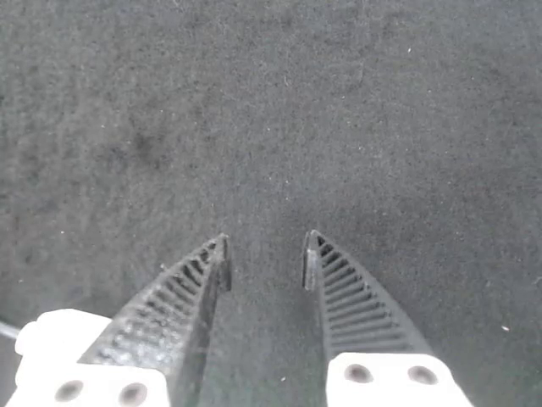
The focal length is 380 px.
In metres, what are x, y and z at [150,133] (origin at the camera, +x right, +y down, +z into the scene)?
(-0.051, -0.028, 0.171)

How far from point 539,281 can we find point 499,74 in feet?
0.284

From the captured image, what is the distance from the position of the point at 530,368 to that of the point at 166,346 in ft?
0.438

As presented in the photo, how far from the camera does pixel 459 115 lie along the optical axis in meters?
0.162

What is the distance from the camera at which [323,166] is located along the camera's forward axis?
6.35 inches

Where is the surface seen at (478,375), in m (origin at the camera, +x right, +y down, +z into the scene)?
(0.078, 0.065, 0.141)

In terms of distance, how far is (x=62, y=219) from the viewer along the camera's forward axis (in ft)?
0.545

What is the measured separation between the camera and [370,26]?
0.566ft

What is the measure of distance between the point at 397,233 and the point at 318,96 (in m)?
0.067

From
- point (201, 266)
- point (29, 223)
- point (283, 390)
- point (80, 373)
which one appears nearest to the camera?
point (80, 373)

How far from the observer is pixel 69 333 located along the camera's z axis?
149 mm

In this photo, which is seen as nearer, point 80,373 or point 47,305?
point 80,373

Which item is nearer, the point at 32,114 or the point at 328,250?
the point at 328,250

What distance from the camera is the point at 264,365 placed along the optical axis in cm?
14.8

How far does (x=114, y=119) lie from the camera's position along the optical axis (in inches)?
6.82

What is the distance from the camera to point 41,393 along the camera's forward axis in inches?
2.89

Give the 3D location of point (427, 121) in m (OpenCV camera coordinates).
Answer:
(0.068, -0.032, 0.162)

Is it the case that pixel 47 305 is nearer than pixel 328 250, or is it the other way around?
pixel 328 250

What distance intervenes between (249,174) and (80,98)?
0.086 m

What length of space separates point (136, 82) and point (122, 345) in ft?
0.414

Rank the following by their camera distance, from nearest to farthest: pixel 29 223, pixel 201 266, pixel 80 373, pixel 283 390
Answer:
pixel 80 373, pixel 201 266, pixel 283 390, pixel 29 223

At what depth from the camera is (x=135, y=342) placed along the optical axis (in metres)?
0.088
